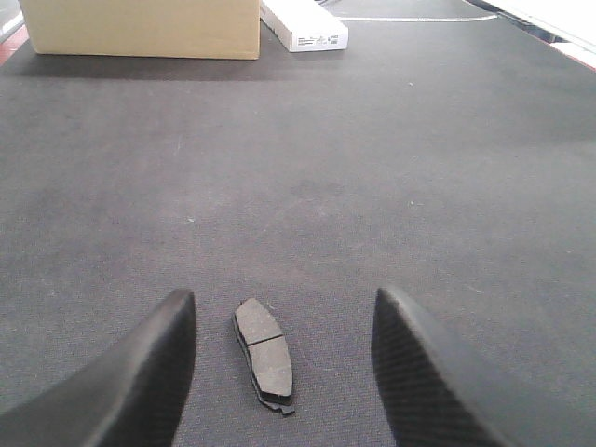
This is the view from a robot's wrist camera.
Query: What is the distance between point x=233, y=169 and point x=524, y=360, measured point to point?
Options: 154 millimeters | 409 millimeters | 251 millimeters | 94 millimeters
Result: 409 millimeters
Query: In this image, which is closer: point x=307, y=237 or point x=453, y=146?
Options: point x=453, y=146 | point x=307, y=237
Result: point x=307, y=237
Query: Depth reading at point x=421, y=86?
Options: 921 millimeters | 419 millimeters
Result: 921 millimeters
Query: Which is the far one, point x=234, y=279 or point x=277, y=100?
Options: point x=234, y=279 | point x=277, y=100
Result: point x=277, y=100
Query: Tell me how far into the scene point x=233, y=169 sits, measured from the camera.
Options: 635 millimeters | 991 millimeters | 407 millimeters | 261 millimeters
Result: 635 millimeters
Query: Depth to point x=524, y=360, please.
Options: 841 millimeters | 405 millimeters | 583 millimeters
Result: 405 millimeters
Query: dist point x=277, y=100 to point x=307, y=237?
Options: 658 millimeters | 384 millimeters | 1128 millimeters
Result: 384 millimeters
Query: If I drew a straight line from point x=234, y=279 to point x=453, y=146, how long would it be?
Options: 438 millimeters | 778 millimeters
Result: 438 millimeters
